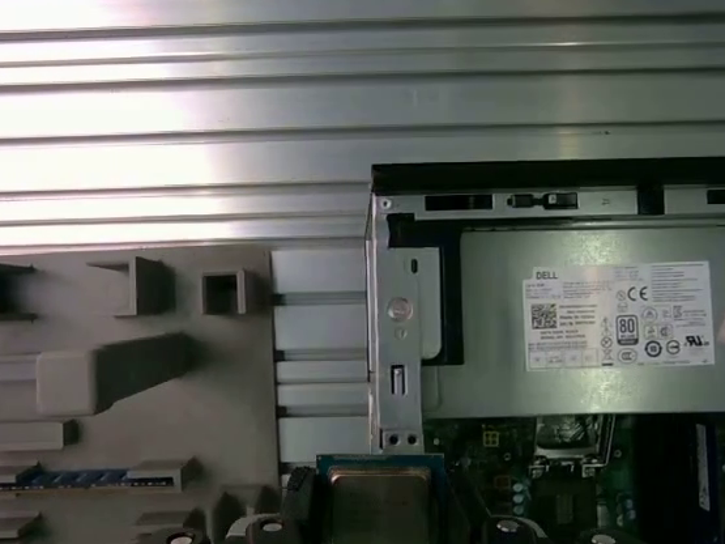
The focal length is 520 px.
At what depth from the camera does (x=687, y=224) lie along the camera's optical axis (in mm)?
215

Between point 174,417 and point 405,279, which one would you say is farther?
point 174,417

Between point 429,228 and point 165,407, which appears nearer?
point 429,228

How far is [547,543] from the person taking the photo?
0.107m

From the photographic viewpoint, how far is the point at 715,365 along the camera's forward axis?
0.213 meters

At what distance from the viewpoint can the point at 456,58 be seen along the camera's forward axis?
0.383 meters

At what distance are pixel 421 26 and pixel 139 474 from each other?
1.216ft

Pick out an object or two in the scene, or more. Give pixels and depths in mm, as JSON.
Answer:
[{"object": "blue strip", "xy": [77, 477], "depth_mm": 344}]

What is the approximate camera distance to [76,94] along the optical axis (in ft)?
1.238

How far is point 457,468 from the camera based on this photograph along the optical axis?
0.147 metres

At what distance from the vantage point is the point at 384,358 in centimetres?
19.8

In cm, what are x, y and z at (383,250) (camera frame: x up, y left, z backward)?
(0.8, -0.8, -20.1)

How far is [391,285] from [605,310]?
0.091m

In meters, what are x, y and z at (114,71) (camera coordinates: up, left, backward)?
(0.149, 0.184, -0.379)

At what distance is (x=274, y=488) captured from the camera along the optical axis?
355 millimetres

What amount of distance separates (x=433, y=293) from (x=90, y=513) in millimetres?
310

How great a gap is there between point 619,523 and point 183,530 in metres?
0.344

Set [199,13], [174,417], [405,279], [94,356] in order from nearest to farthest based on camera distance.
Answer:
[405,279]
[94,356]
[174,417]
[199,13]
